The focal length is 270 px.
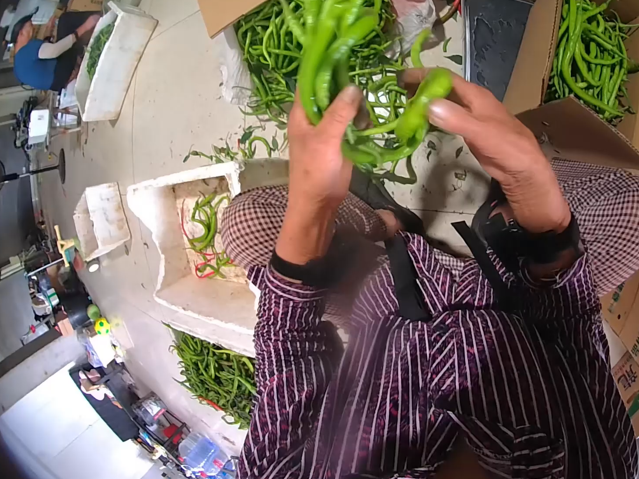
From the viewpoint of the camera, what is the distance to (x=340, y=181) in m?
0.25

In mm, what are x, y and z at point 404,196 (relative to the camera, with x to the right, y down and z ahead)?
(221, -112, 669)

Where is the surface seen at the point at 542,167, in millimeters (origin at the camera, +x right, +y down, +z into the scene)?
(184, -59, 161)

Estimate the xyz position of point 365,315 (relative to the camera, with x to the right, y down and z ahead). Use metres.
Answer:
(0.068, 0.116, 0.390)

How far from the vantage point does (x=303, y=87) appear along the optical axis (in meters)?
0.20

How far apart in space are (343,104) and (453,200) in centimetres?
52.3

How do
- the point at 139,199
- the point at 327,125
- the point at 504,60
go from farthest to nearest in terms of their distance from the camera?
1. the point at 139,199
2. the point at 504,60
3. the point at 327,125

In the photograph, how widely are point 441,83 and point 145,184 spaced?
0.87 m

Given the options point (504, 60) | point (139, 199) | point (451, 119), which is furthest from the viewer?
point (139, 199)

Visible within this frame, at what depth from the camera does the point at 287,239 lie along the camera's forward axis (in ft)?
0.90

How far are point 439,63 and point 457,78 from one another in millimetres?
493

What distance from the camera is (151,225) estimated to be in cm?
89.4

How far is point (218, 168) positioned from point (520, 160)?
0.56 metres

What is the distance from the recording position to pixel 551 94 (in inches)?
9.42

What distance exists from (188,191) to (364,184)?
27.02 inches

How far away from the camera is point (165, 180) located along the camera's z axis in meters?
0.66

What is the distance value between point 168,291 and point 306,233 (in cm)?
87.9

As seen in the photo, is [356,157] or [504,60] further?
[504,60]

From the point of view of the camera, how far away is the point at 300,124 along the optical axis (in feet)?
0.75

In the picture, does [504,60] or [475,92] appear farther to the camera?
[504,60]

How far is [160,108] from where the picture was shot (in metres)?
0.95

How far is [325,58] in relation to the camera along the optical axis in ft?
0.59

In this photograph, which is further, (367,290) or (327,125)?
(367,290)
